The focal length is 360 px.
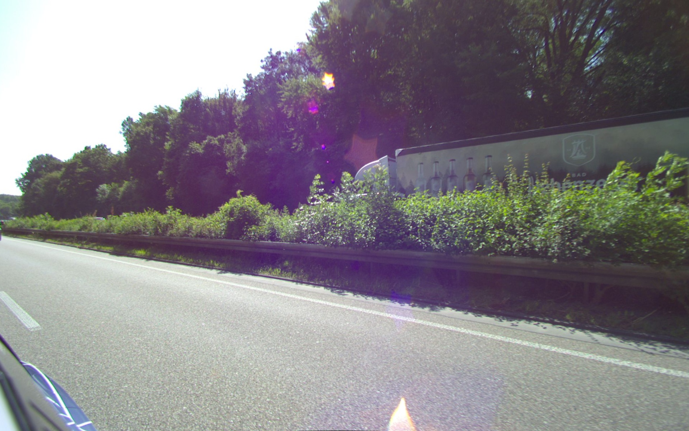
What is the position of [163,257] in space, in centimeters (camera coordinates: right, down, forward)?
(-642, 154, 1307)

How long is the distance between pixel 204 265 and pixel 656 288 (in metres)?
10.6

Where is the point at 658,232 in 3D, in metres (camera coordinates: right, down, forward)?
(4.26, 0.24, 4.78)

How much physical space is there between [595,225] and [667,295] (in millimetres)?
1581

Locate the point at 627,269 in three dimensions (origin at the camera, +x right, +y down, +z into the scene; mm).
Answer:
(3879, 725, 4813)

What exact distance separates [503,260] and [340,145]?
75.8 feet

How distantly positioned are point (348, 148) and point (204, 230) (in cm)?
1656

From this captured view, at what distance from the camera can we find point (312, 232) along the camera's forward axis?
30.1 ft

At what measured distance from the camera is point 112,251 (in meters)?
16.5

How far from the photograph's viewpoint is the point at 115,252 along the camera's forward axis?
53.3 feet

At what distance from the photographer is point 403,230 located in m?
7.44

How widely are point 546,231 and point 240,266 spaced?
7695 millimetres

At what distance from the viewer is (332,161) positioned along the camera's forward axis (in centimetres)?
3055

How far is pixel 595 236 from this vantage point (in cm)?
523

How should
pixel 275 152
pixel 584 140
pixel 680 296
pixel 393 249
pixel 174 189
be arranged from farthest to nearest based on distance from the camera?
1. pixel 174 189
2. pixel 275 152
3. pixel 584 140
4. pixel 393 249
5. pixel 680 296

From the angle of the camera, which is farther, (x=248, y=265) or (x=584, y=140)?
(x=584, y=140)

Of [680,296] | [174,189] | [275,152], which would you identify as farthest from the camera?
[174,189]

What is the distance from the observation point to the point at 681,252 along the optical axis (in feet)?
15.4

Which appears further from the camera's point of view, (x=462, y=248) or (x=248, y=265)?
(x=248, y=265)

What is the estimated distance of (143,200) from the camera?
58.2m

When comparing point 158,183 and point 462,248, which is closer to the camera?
point 462,248

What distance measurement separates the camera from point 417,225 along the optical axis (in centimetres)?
725

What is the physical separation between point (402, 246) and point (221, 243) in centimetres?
666
